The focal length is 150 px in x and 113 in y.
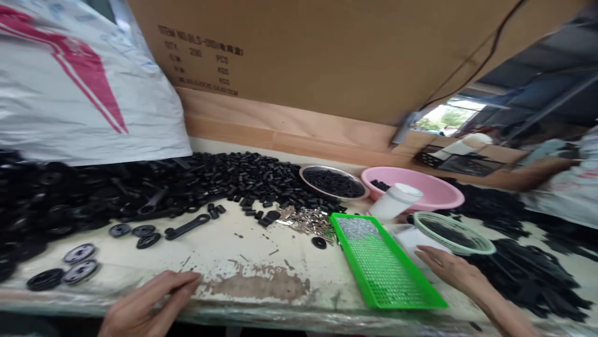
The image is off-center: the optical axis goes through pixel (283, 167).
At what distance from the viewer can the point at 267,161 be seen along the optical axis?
0.631 meters

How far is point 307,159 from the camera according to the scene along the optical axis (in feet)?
2.304

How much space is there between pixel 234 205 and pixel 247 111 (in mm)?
465

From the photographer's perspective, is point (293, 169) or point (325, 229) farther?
point (293, 169)

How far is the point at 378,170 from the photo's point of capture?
28.49 inches

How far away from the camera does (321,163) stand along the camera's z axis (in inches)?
28.23

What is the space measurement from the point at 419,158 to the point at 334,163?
0.382 metres

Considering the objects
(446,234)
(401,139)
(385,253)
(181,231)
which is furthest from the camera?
(401,139)

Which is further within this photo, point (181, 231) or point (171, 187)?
point (171, 187)

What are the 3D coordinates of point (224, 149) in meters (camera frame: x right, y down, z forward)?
(-0.277, -0.115, 0.688)

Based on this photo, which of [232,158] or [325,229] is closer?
[325,229]

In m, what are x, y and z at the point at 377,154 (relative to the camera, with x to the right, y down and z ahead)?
(0.437, -0.085, 0.672)

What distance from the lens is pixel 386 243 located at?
0.408m

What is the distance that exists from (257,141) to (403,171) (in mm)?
703

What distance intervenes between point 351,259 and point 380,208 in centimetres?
22.6

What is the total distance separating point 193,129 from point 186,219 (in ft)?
1.778

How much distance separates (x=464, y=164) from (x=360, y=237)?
726 mm

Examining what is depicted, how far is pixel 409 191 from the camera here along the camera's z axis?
408mm

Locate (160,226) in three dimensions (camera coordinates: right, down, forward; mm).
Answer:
(-283, 178, 336)

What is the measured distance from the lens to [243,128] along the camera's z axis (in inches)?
24.38

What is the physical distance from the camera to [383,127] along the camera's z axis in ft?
1.934

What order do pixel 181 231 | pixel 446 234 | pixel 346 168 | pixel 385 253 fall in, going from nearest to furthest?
pixel 181 231 → pixel 385 253 → pixel 446 234 → pixel 346 168

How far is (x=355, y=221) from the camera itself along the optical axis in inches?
17.52
